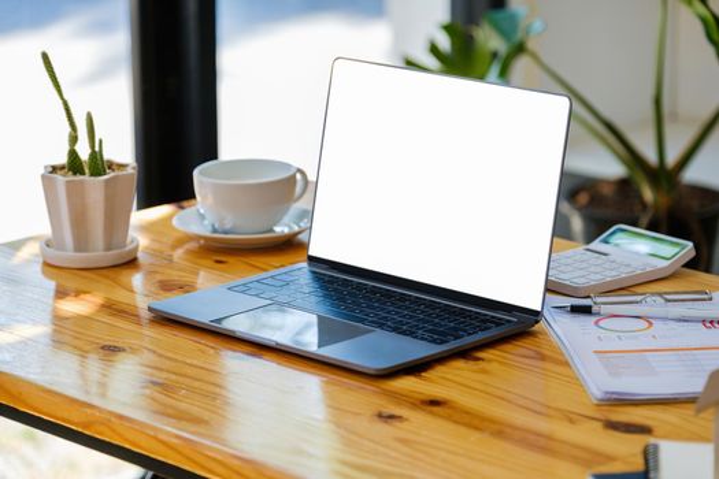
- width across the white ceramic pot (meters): 0.1
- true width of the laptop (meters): 0.3
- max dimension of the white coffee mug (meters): 0.1
